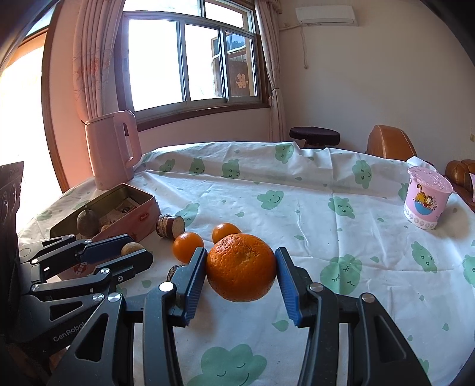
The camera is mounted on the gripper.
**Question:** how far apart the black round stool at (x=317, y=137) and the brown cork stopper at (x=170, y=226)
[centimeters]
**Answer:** 189.7 centimetres

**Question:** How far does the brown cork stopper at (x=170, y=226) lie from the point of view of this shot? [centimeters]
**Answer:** 22.5 centimetres

